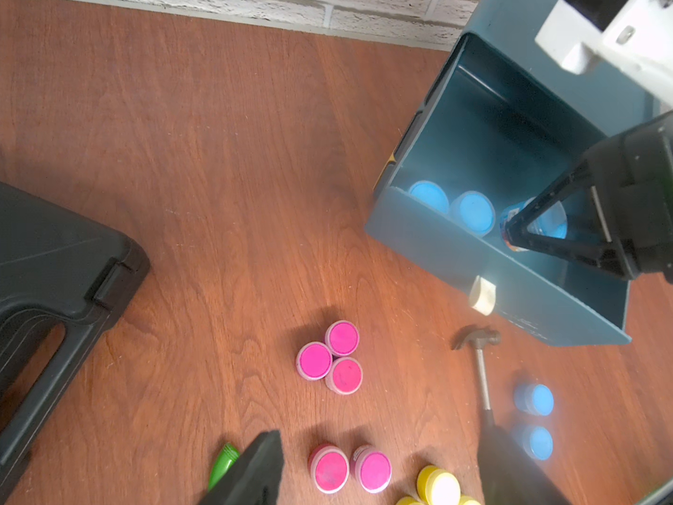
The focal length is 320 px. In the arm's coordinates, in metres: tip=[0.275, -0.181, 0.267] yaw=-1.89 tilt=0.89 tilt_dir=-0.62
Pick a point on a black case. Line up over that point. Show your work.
Black case: at (35, 268)
Going straight down, the gripper lands at: (297, 405)
Error right in the image ≈ -0.201 m
Error up in the image ≈ 0.093 m
Image right, in the arm's axes = (cos(yaw), sin(yaw)) = (cos(-1.89), sin(-1.89)) = (-0.314, -0.949)
Image up, in the arm's axes = (-sin(yaw), cos(yaw)) = (0.949, -0.314)
Move = error right · image right + error up · image up = -0.201 · (-0.314, -0.949) + 0.093 · (0.949, -0.314) = (0.151, 0.162) m
Goal = tip + move = (0.275, -0.181) + (0.151, 0.162) = (0.426, -0.019) m
Distance to move = √(0.151² + 0.162²) = 0.221 m
Lined up before the move (within 0.02 m)? 0.221 ≥ 0.02, so no
